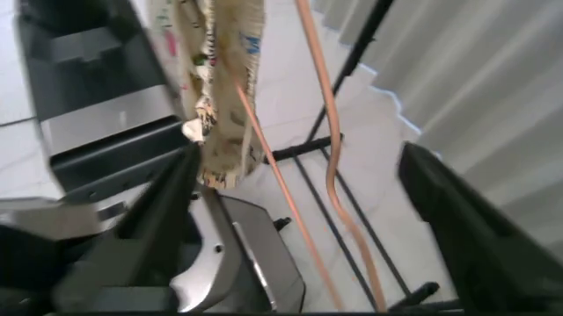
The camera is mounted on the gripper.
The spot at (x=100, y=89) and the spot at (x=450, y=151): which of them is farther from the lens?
the spot at (x=450, y=151)
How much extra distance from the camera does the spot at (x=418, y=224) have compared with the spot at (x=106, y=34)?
roughly 82.2 cm
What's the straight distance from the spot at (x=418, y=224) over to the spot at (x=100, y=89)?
roughly 123.0 cm
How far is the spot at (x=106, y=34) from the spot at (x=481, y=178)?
roughly 142.3 cm
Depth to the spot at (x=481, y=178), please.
roughly 121.9 cm
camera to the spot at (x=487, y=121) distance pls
roughly 114.3 cm
